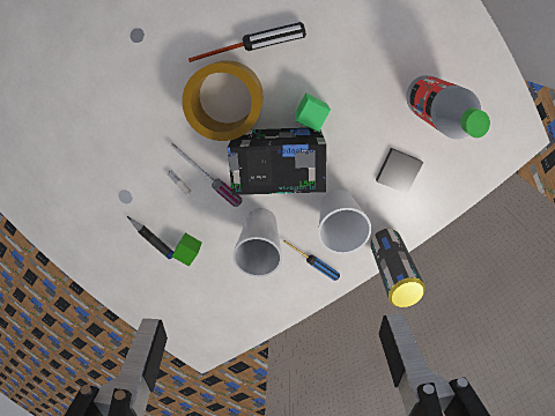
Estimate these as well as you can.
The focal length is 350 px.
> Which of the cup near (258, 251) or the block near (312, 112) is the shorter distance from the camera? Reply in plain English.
The block is closer.
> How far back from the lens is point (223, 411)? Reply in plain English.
The camera is 244 cm from point (223, 411).
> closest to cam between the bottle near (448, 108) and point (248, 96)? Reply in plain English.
The bottle near (448, 108).
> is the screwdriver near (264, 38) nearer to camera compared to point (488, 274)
Yes.
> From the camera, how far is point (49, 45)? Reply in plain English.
Roughly 41 cm.
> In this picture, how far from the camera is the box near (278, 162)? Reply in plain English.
42 cm from the camera.
